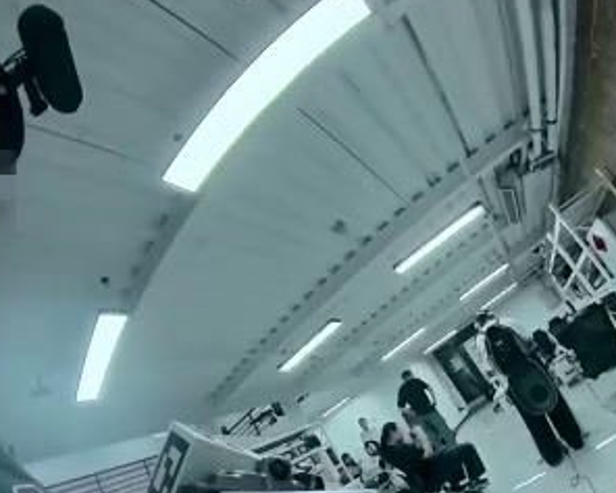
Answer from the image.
Depth ordering question: pixel (207, 335) in front of pixel (494, 115) relative to the camera?

No.

Does the camera see pixel (379, 396) at a greater distance than pixel (371, 88)?

Yes.

Between pixel (157, 281) and pixel (408, 329), what's closest to the camera?

Pixel (157, 281) and pixel (408, 329) differ in depth, and the closer of them is pixel (157, 281).

Tell me how far into the scene pixel (338, 198) sits, measured from the camera.

The z-distance from the camera to pixel (338, 198) is 2.84 metres.

